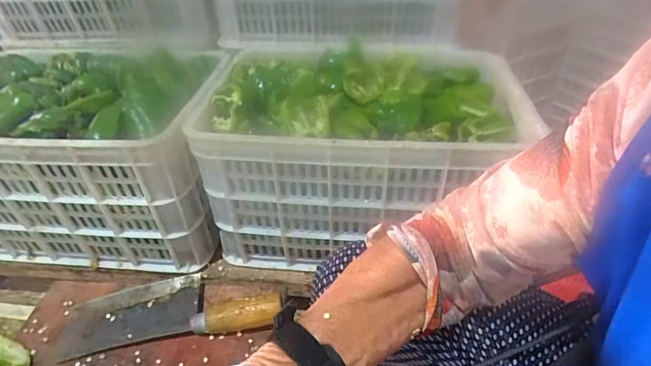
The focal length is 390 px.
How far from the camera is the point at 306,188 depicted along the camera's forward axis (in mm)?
599

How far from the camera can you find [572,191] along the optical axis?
227 millimetres

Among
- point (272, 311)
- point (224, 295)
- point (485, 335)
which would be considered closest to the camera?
point (485, 335)

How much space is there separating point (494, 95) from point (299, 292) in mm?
505

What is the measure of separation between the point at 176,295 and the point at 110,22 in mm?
747

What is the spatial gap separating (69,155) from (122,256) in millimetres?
239

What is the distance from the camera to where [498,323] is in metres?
0.352

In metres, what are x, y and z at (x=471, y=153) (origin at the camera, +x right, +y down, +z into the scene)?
(0.193, -0.040, 0.517)

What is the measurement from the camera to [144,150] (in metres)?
0.564

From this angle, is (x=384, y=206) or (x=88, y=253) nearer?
(x=384, y=206)

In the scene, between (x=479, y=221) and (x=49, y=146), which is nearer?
(x=479, y=221)

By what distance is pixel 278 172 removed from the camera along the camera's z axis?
58.3cm

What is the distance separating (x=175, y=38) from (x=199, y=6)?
8.47 inches

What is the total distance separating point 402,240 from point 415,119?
36.8cm

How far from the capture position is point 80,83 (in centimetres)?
69.3

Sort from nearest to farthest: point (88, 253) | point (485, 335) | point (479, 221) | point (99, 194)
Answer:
point (479, 221)
point (485, 335)
point (99, 194)
point (88, 253)

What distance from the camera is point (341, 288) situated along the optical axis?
28.2 centimetres

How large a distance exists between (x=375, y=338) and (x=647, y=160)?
19.1 centimetres

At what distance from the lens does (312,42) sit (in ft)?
2.807

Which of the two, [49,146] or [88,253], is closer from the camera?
[49,146]

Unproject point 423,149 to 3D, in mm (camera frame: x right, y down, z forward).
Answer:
(130, -44, 517)

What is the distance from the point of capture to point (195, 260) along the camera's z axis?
0.722m

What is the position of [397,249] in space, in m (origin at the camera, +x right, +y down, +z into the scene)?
(0.055, 0.050, 0.296)
